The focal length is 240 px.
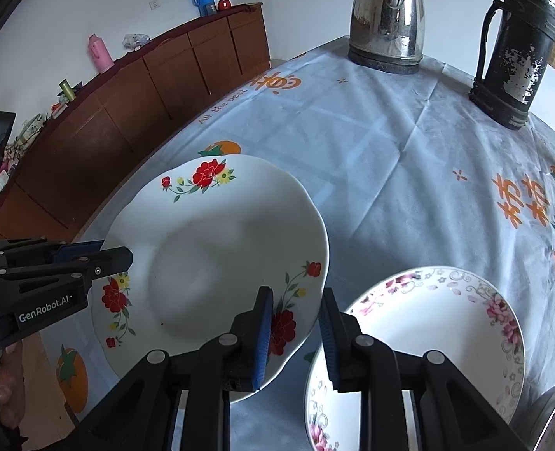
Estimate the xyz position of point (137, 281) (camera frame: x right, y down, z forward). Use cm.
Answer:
(-11.1, 4.3, 16.2)

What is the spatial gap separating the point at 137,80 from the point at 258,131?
1622 mm

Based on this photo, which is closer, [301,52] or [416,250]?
[416,250]

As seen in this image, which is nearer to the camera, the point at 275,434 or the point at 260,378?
the point at 260,378

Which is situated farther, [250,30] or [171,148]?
[250,30]

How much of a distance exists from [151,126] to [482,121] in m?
1.941

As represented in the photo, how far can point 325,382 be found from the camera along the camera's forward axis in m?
0.130

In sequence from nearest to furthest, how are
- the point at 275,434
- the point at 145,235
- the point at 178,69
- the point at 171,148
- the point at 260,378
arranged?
the point at 260,378
the point at 275,434
the point at 145,235
the point at 171,148
the point at 178,69

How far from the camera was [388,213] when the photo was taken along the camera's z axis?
208 millimetres

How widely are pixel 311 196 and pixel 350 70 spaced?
12.27 inches

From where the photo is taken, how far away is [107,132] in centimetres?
127.8

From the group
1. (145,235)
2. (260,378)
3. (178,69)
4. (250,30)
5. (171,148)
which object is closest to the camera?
(260,378)

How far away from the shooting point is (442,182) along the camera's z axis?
21.6cm

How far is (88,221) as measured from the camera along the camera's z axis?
1.446 meters

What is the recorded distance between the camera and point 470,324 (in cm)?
12.9

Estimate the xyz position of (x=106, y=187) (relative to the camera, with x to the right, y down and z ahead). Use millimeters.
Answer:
(-1324, -299, 1485)

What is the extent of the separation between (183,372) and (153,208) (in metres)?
0.150

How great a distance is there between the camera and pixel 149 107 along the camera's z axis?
1.446 metres

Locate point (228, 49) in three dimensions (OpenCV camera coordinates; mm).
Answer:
(-454, -1526, 1639)

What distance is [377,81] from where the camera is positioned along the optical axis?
0.336 meters

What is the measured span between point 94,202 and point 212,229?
187.2 centimetres

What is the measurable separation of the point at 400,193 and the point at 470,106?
0.302m

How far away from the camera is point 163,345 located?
0.447 feet
